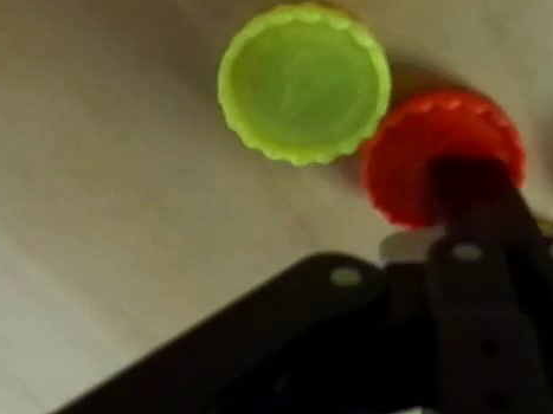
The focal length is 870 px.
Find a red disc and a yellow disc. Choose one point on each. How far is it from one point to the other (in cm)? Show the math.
Red disc: pixel (399, 162), depth ≈ 16.6 cm
Yellow disc: pixel (303, 85), depth ≈ 15.9 cm
Offset in the image plane ≈ 2.3 cm
Depth offset = 16.6 - 15.9 = 0.7 cm
Total distance = √(offset in the image plane² + depth offset²) = √(2.3² + 0.7²) = 2.4 cm
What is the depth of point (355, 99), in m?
0.160
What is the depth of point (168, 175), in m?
0.177
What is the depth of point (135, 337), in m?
0.199
